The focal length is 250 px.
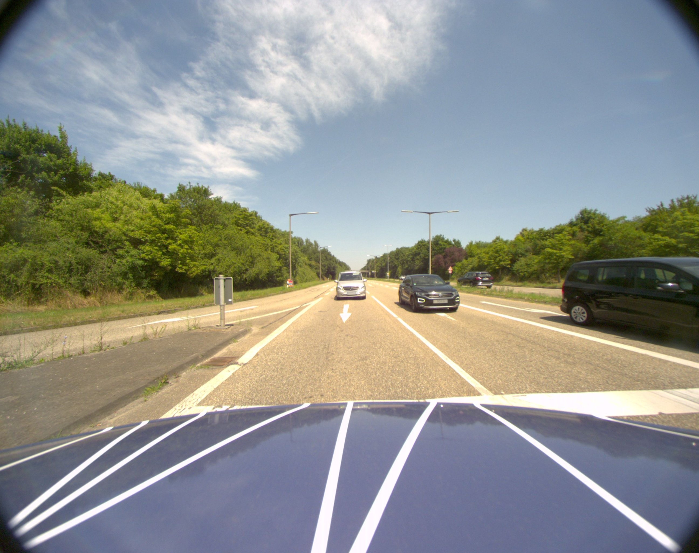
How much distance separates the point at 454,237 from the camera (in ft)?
205

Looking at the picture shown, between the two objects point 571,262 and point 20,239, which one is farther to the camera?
point 571,262

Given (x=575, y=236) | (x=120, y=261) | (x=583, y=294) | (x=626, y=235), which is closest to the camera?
(x=583, y=294)

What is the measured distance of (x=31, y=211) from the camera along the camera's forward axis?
13760 mm

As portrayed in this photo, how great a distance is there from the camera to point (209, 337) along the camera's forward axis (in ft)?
20.4

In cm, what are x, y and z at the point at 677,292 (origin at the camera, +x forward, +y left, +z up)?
(542, -722, -29)

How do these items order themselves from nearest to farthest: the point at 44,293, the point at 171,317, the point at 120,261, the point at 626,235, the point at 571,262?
the point at 171,317
the point at 44,293
the point at 120,261
the point at 626,235
the point at 571,262

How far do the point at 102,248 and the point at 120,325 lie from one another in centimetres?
1453

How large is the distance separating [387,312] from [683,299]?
7769 millimetres

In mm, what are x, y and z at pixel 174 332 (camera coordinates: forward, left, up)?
(7504, 5396, -1621)

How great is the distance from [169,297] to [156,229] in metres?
5.04

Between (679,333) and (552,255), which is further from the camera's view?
(552,255)

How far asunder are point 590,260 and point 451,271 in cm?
2051

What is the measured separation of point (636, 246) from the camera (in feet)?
84.0

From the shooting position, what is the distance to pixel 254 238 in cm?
2811

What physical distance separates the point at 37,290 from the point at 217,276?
33.0 feet

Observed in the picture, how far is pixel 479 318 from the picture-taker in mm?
8810

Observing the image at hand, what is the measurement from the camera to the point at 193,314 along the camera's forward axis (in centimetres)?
1140

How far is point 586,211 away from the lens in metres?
35.9

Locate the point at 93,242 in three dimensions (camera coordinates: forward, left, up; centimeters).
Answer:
(1596, 1672, 240)

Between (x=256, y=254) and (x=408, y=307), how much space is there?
1950 cm

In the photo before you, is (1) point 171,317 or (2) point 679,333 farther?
(1) point 171,317

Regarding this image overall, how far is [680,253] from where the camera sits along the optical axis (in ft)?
65.4
